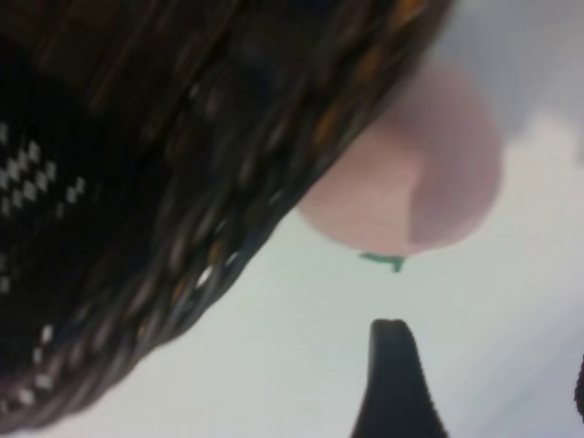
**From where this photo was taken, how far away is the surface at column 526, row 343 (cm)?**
17.2 cm

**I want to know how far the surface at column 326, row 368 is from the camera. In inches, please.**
7.0 in

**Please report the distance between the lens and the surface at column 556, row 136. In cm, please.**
15.5 cm

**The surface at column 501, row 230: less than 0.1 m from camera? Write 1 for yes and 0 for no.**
0

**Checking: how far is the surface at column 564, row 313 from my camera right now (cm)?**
16.8 cm

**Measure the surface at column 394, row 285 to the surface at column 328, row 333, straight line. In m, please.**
0.030 m

